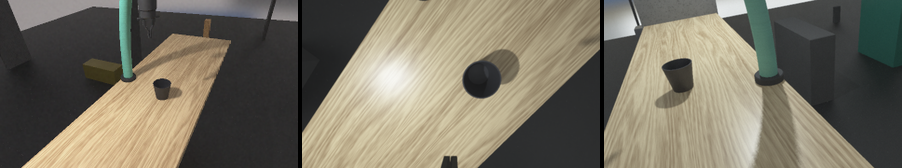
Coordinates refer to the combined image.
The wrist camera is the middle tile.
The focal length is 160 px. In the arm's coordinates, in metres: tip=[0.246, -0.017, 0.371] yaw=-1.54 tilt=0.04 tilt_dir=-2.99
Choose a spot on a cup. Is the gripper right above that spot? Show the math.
Cup: at (481, 79)
Spot straight below the gripper: (458, 79)
Offset right in the picture ≈ 0.064 m
Offset up in the picture ≈ -0.001 m
Picture right, in the arm's axes = (cos(yaw), sin(yaw)) = (cos(-1.54), sin(-1.54)) = (0.031, -1.000)
Picture up, in the arm's axes = (-sin(yaw), cos(yaw)) = (1.000, 0.031)
Move = offset right × picture right + offset up × picture up = 0.064 × (0.031, -1.000) + (-0.001) × (1.000, 0.031) = (0.001, -0.064) m
Goal = tip + move = (0.246, -0.017) + (0.001, -0.064) = (0.247, -0.081) m
Distance to move = √(0.001² + (-0.064)²) = 0.064 m
Lined up (within 0.02 m)? 0.064 ≥ 0.02, so no
